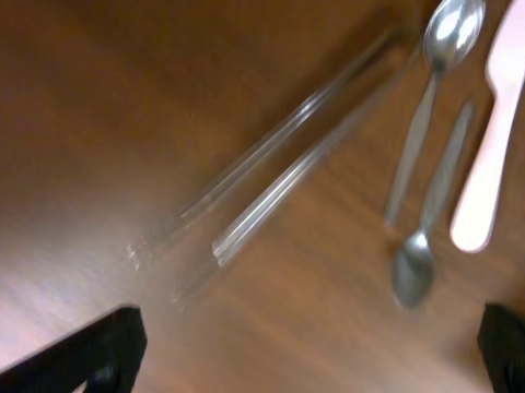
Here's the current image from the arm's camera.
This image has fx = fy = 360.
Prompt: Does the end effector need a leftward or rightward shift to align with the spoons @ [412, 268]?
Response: Hmm, right.

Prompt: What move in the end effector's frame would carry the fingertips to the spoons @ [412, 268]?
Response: It's 0.064 m right, 0.071 m down and 0.117 m forward in the gripper's frame.

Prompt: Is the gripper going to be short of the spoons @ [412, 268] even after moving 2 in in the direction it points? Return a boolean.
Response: True

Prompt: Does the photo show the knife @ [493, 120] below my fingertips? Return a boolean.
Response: False.

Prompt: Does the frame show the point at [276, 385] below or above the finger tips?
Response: In the frame, the point at [276, 385] is below the finger tips.

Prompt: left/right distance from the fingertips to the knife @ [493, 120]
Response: It's 0.109 m right.

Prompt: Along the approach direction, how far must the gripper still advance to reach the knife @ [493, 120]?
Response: About 0.144 m along the axis.

